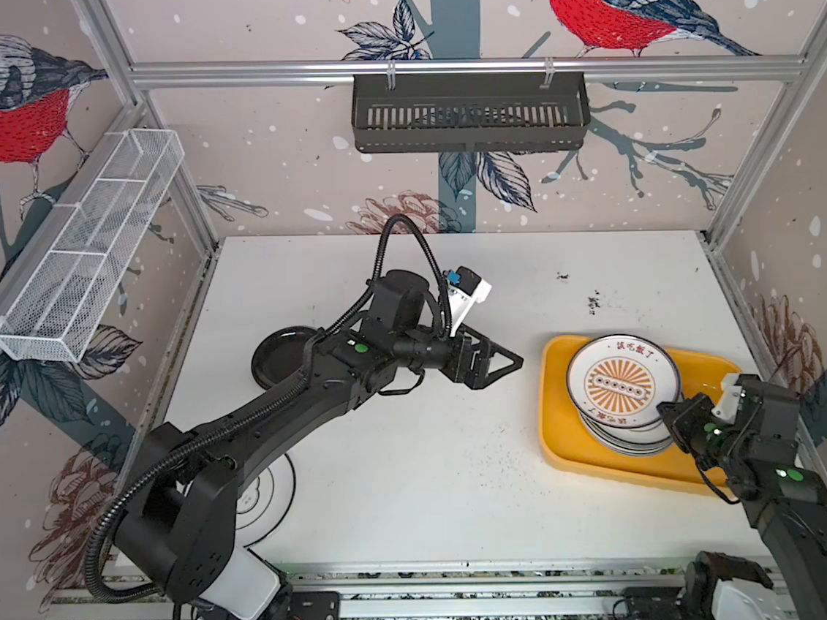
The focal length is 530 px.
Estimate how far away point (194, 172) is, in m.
1.130
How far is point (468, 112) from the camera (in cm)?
105.2
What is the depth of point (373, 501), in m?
0.848
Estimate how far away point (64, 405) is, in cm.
80.9
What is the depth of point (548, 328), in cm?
107.1
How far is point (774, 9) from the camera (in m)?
0.892
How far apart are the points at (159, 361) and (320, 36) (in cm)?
70.4
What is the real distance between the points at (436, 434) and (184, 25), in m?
0.818
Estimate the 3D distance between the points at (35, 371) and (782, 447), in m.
0.983
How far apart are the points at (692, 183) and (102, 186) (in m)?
1.135
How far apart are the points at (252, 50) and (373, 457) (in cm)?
72.9
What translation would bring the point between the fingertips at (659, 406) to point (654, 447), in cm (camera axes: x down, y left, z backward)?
7.1, 0.2, -1.7
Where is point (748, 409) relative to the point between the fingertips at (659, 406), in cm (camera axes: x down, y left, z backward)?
-4.1, -2.6, 19.4
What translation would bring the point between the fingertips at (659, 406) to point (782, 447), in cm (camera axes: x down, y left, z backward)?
-0.3, -5.0, 22.0
